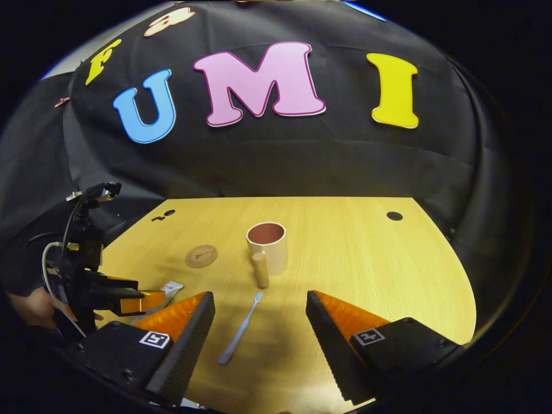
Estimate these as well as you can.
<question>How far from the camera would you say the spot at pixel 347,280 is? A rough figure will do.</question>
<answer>approximately 34 centimeters</answer>
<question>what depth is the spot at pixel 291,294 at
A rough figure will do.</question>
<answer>approximately 33 centimeters</answer>
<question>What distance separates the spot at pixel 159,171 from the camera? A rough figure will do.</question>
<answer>approximately 68 centimeters</answer>
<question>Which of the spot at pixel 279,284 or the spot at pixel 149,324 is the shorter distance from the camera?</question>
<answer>the spot at pixel 149,324</answer>
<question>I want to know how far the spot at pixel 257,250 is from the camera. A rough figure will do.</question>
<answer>approximately 35 centimeters</answer>
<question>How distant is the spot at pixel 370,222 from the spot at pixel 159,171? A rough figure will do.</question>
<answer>approximately 84 centimeters</answer>
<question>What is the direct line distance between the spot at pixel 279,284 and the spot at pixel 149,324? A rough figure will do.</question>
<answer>approximately 31 centimeters</answer>
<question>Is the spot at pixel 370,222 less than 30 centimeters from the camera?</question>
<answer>no</answer>
